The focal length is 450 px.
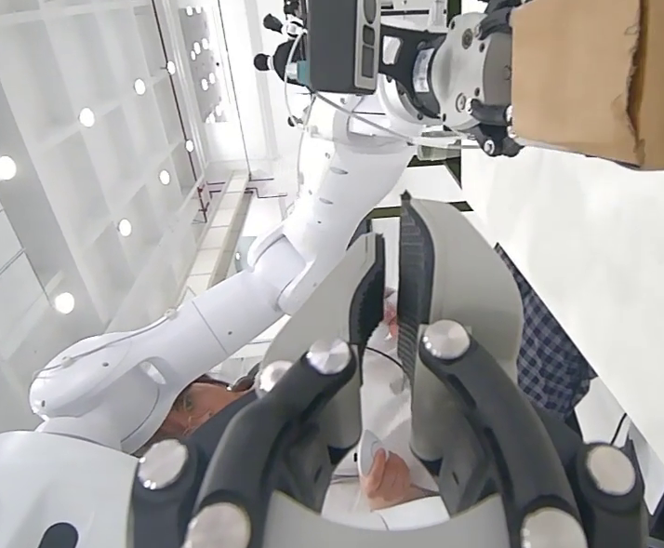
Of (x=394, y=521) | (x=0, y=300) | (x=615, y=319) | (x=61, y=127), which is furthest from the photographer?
(x=61, y=127)

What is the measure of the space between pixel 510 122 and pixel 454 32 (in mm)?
75

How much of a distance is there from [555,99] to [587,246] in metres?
0.210

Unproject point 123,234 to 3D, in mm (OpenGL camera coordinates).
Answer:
(-2608, 491, -5902)

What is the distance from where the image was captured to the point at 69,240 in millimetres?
4903

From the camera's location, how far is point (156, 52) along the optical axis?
6.606 meters

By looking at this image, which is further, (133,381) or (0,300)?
(0,300)

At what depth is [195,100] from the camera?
6.939 metres

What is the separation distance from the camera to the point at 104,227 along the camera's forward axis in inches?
217.41

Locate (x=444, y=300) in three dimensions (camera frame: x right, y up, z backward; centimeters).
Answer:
(2.5, -0.6, -10.0)

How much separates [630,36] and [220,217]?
716.0cm

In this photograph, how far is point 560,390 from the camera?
0.717 m

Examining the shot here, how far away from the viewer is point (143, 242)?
630.1 centimetres

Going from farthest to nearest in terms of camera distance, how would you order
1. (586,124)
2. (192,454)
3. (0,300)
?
(0,300)
(586,124)
(192,454)

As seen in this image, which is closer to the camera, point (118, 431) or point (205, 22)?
point (118, 431)

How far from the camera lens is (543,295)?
18.19 inches

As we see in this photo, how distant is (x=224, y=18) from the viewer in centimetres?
627.6

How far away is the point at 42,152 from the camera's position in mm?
4691

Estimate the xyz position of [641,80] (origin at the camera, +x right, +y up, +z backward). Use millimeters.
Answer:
(111, 70, -138)

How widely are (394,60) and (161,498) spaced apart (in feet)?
0.993

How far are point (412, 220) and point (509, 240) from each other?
47.0cm

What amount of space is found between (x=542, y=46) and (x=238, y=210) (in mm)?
6928

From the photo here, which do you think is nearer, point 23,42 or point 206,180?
point 23,42
